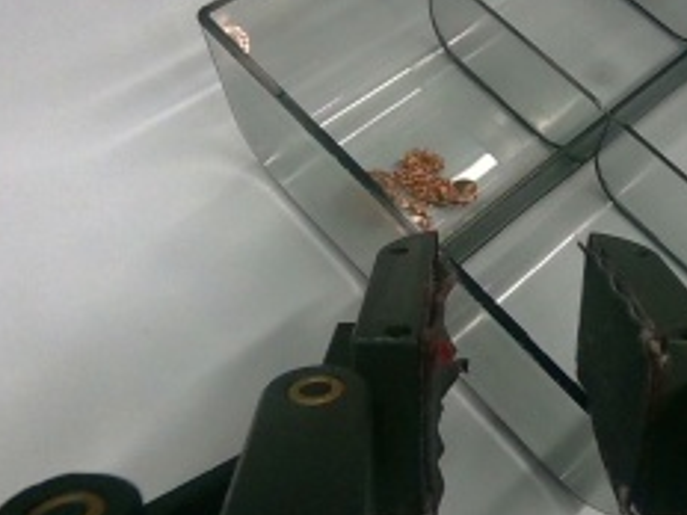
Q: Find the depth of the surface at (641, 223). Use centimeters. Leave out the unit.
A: 15.3
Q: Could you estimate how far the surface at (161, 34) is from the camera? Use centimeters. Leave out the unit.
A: 18.6
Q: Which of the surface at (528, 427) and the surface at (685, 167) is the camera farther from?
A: surface at (685, 167)
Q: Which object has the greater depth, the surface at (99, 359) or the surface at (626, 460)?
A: surface at (99, 359)
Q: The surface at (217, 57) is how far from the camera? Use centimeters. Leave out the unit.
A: 13.3
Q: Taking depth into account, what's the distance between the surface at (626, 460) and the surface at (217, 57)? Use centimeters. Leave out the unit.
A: 10.5
